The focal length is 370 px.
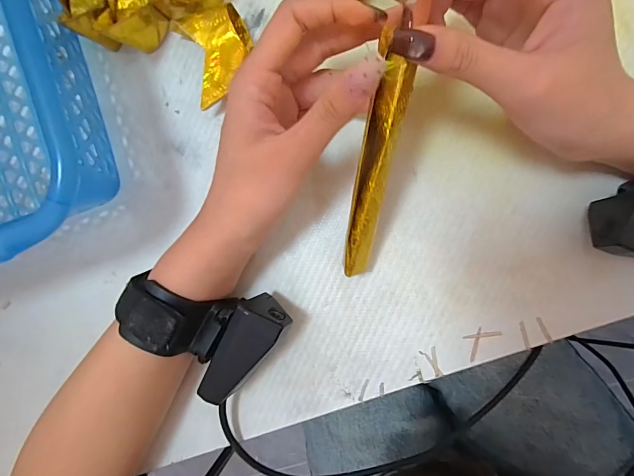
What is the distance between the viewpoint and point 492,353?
23.7 centimetres

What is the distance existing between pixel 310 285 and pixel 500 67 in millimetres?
168

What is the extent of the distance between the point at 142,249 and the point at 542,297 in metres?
0.277

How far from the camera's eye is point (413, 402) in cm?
36.9

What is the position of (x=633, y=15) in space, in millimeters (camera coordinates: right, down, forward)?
(191, -134, 221)

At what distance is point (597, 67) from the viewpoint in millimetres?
158

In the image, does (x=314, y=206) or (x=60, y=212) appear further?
(x=314, y=206)

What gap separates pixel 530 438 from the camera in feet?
1.121

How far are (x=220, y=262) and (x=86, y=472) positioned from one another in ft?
0.472

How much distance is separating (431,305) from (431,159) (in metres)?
0.095

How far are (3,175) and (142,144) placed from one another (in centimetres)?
11.0

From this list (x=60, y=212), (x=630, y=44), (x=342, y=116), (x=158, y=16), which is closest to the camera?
(x=342, y=116)

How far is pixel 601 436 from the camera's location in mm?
340

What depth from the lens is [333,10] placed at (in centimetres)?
18.1

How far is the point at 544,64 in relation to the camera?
15.0 cm

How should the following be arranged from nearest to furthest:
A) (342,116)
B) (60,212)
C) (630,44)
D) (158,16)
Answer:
(342,116)
(60,212)
(630,44)
(158,16)

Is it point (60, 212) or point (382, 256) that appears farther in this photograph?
point (382, 256)

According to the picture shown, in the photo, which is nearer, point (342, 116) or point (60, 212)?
point (342, 116)

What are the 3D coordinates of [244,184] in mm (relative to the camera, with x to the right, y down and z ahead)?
(-37, -27, 193)

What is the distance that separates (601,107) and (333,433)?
0.327m

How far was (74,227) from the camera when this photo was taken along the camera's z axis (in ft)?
0.942

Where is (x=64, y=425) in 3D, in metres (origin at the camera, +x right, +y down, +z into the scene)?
(-0.144, 0.107, 0.218)

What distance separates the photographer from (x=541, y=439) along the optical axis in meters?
0.339
